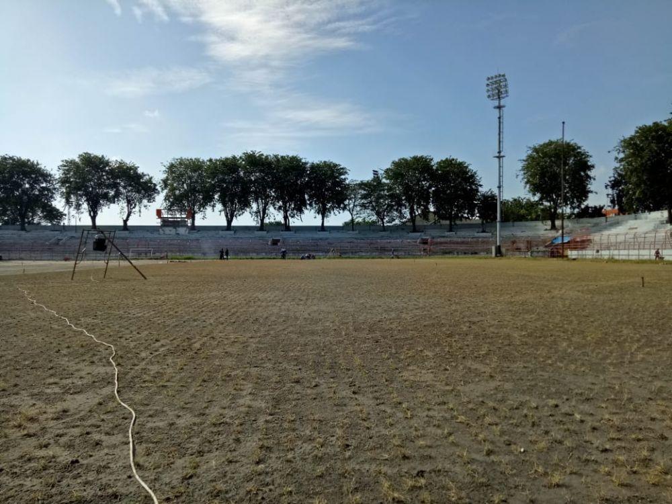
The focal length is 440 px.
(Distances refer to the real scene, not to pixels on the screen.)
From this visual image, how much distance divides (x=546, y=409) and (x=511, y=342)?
303 cm

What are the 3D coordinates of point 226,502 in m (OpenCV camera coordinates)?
(-0.70, 1.60, 2.83)

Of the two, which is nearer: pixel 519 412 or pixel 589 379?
pixel 519 412

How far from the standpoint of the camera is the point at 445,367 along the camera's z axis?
19.3 ft

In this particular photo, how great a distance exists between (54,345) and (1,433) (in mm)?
3777

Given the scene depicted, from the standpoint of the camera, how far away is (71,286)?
57.3 ft

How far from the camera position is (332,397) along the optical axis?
476 centimetres

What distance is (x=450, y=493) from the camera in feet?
9.59

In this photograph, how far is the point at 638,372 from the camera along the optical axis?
222 inches

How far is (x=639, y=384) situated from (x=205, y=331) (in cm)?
680

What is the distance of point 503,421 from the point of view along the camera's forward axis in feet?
13.5

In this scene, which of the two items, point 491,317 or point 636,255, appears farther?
point 636,255

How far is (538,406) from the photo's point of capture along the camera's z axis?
452 centimetres

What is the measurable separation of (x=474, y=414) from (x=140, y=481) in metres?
2.98

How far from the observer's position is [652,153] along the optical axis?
182 ft

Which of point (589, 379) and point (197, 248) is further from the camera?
point (197, 248)

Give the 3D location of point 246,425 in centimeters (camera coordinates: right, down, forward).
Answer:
(-81, 158, 401)

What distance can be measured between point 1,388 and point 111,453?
2570 mm

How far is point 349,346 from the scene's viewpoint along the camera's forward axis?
7117 millimetres

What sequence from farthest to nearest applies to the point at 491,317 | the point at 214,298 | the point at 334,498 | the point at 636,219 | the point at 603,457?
1. the point at 636,219
2. the point at 214,298
3. the point at 491,317
4. the point at 603,457
5. the point at 334,498

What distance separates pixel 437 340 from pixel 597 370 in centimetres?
246

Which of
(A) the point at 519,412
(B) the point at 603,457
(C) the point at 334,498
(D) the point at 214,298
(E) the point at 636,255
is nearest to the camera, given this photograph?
(C) the point at 334,498

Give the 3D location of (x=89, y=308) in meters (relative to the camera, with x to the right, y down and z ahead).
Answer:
(-6.28, 1.45, 11.27)
